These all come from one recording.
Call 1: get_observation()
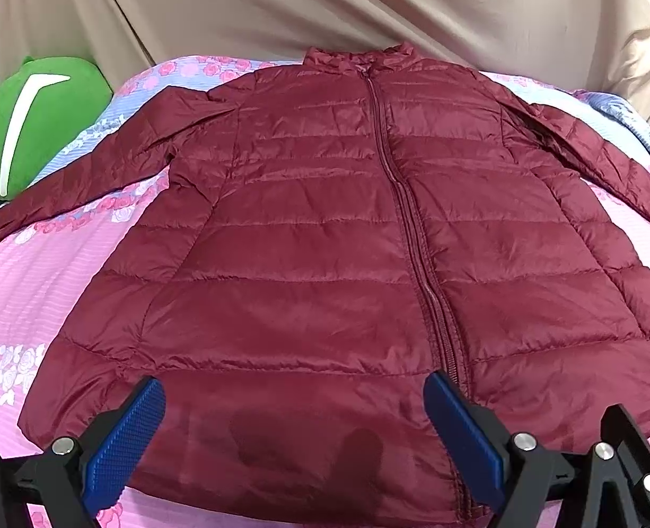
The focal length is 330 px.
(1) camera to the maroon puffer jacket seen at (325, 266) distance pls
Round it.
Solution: Roughly 9 inches from the viewpoint.
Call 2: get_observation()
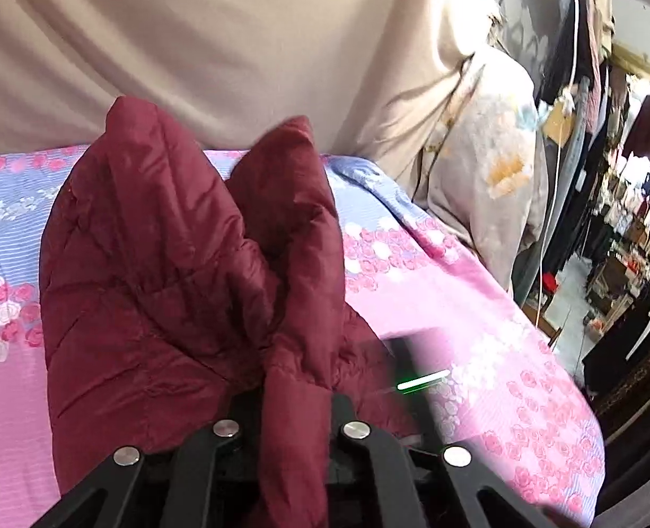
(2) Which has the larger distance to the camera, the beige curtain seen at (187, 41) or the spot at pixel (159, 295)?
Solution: Probably the beige curtain seen at (187, 41).
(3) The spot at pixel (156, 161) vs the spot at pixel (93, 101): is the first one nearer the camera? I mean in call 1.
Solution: yes
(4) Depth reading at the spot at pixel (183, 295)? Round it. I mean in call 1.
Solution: Roughly 8 inches.
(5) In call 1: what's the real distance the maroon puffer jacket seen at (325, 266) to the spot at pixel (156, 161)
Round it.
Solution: About 12 inches, straight-line.
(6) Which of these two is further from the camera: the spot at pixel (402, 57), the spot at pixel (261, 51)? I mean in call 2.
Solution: The spot at pixel (402, 57), by depth.
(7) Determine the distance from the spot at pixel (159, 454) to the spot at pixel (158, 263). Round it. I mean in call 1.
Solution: Somewhere around 6 inches.
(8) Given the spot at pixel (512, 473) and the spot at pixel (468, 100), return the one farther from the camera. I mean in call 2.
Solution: The spot at pixel (468, 100) is the farther one.
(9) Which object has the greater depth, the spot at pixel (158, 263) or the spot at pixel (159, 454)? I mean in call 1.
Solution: That would be the spot at pixel (158, 263).
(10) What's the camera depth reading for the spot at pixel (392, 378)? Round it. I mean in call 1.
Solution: The depth is 6 inches.
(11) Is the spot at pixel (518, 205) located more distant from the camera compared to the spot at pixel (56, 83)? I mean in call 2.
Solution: yes
